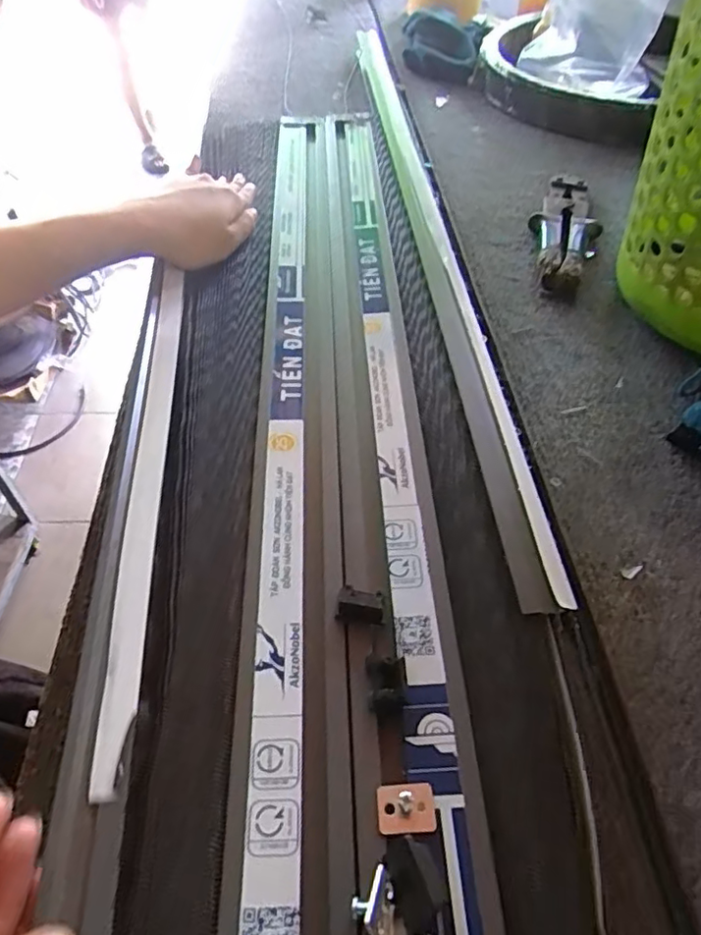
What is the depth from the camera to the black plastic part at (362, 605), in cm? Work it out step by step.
Edges: (336, 606), (384, 606)
Actual size across the view ≈ 2.2 cm
Apparent size = 384 − 336 = 48 px
Focal length ≈ 590 px
Distance = focal length × actual size ÷ apparent size = 590 × 2.2 ÷ 48 = 27.0 cm
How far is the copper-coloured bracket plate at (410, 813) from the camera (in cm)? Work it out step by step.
Edges: (377, 809), (435, 809)
Actual size across the view ≈ 2.2 cm
Apparent size = 435 − 377 = 58 px
Distance = focal length × actual size ÷ apparent size = 590 × 2.2 ÷ 58 = 22.4 cm
